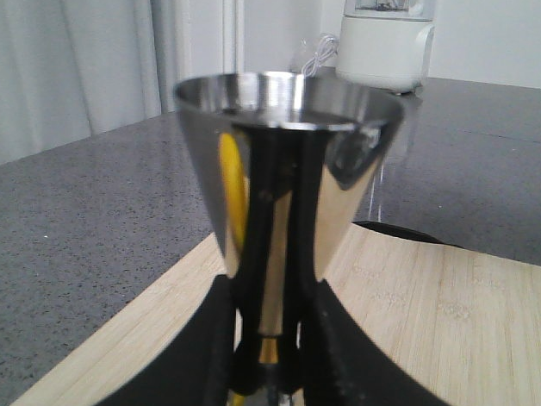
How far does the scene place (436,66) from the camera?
1.20m

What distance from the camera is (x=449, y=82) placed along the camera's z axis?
1166 mm

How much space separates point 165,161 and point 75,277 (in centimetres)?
24.8

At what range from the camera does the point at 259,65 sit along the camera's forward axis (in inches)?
40.49

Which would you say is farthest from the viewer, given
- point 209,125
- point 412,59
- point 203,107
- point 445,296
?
point 412,59

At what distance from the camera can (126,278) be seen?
0.33 m

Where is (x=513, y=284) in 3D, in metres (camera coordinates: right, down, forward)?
(0.172, 0.057, 0.305)

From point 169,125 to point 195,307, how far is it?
0.48m

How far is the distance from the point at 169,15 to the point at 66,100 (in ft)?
0.83

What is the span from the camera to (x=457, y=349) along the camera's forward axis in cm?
24.7

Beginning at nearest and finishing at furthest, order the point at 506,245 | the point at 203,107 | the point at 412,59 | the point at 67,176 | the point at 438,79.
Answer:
the point at 203,107 < the point at 506,245 < the point at 67,176 < the point at 412,59 < the point at 438,79

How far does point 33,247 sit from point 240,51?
0.67 metres

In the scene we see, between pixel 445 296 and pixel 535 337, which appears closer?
pixel 535 337

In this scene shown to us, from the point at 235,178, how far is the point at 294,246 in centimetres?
1.8

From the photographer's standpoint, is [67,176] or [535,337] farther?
[67,176]

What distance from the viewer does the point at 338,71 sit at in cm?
101.5

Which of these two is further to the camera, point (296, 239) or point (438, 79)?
point (438, 79)

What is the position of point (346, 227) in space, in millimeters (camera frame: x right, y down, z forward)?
(16, 5, 90)

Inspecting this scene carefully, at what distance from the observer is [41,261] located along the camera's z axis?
1.120 ft

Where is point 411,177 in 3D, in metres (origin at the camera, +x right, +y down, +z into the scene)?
(0.176, -0.032, 0.531)

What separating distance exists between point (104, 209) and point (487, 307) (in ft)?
1.13

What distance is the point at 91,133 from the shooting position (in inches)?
25.18

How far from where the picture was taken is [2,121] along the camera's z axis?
52.3 centimetres
